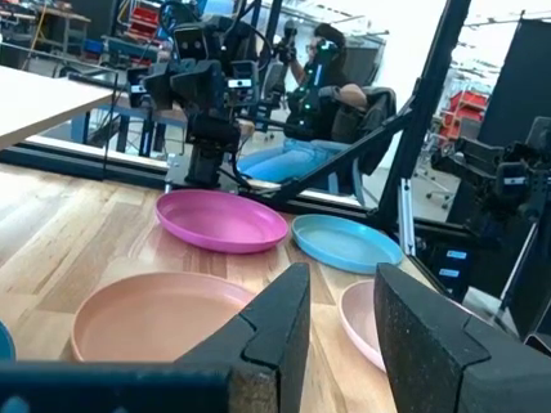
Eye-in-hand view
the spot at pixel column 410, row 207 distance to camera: 30.3 inches.
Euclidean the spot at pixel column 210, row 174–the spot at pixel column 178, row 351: 16.7 inches.
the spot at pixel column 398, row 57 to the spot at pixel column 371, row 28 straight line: 12.5 inches.
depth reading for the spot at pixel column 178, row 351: 14.6 inches.
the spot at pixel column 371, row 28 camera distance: 130.3 inches.
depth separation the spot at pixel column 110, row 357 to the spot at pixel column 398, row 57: 115.5 inches.
